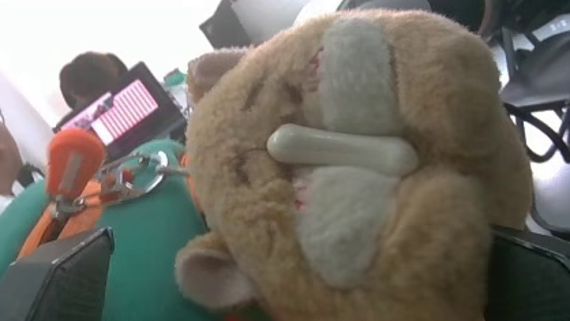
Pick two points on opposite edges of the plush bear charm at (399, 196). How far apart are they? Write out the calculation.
True size ≈ 6.5 cm
Edge pixels: (194, 182), (529, 205)
Size in pixels = √((529 - 194)² + (205 - 182)²) = 336 px
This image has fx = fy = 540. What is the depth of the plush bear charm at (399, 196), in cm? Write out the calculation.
Depth = focal length × true size / size in pixels = 540 × 6.5 / 336 = 10.4 cm
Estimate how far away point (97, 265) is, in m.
0.098
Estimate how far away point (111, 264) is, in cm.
11.9
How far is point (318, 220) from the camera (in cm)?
9.5
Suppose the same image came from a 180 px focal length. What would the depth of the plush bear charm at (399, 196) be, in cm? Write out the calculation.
Depth = focal length × true size / size in pixels = 180 × 6.5 / 336 = 3.5 cm
